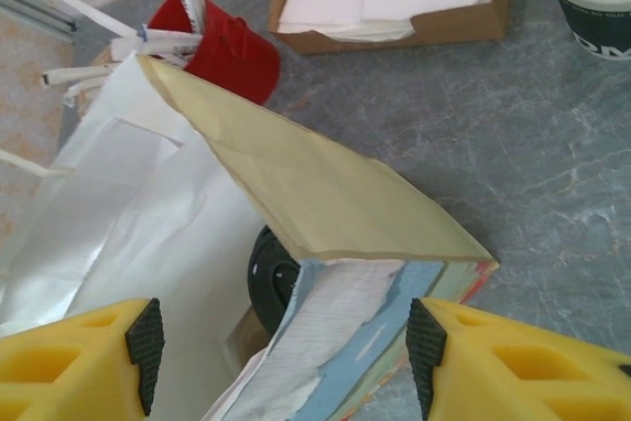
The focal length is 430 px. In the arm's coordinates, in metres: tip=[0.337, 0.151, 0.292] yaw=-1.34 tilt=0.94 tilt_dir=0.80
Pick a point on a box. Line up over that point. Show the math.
Box: pixel (480, 21)
Spot straight below the gripper: (514, 292)
Error right in the picture ≈ 0.012 m, after correcting for the viewing angle (in raw pixels, the point is left of the landing spot)
Error up in the picture ≈ 0.198 m
Picture right, in the arm's axes = (cos(yaw), sin(yaw)) = (cos(-1.34), sin(-1.34)) = (0.229, -0.973)
Picture up, in the arm's axes = (-sin(yaw), cos(yaw)) = (0.973, 0.229)
Move = error right * picture right + error up * picture up = 0.012 * (0.229, -0.973) + 0.198 * (0.973, 0.229) = (0.195, 0.034) m
Goal = tip + move = (0.337, 0.151) + (0.195, 0.034) = (0.532, 0.185) m
Distance to move = sqrt(0.195^2 + 0.034^2) = 0.198 m
Lined up before moving (within 0.02 m)? 0.198 >= 0.02, so no
